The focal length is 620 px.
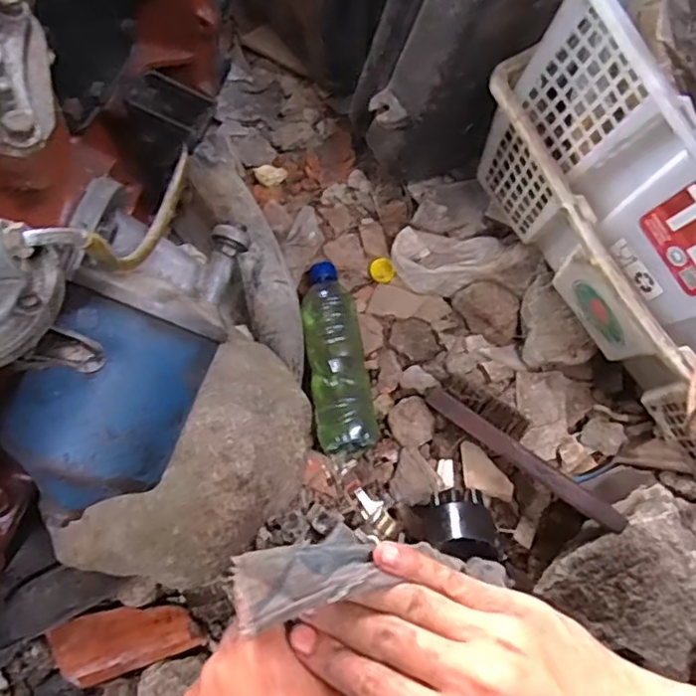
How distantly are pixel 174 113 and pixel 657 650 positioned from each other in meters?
0.658

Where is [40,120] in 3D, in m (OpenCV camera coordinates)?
(-0.151, -0.111, 0.305)

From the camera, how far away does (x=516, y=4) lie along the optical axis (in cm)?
51.9

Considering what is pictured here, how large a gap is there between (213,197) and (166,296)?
30.7 centimetres

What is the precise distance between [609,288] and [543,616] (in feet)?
1.218

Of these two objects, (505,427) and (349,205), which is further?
(349,205)

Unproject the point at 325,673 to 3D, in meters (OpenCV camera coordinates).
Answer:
(-0.010, 0.144, 0.276)

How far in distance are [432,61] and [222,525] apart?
462mm

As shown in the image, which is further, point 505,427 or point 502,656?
point 505,427

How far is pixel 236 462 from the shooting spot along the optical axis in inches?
18.75

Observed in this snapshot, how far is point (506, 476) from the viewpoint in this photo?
681 mm

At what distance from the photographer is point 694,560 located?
56.1 cm

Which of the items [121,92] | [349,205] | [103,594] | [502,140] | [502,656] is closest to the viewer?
[502,656]

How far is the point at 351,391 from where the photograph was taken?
2.250 feet

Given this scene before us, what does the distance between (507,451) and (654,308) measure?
0.197 metres

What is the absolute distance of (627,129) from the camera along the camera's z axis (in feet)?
1.632

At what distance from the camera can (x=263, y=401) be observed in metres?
0.522

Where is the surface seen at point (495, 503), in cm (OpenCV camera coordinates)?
(16.2, 17.0, 68.2)

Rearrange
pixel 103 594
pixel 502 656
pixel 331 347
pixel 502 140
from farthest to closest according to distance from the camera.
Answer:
pixel 331 347, pixel 502 140, pixel 103 594, pixel 502 656

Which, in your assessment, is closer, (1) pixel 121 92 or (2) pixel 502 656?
(2) pixel 502 656

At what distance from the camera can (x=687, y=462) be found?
670 millimetres

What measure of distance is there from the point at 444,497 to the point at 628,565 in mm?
180

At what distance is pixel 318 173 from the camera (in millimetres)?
847
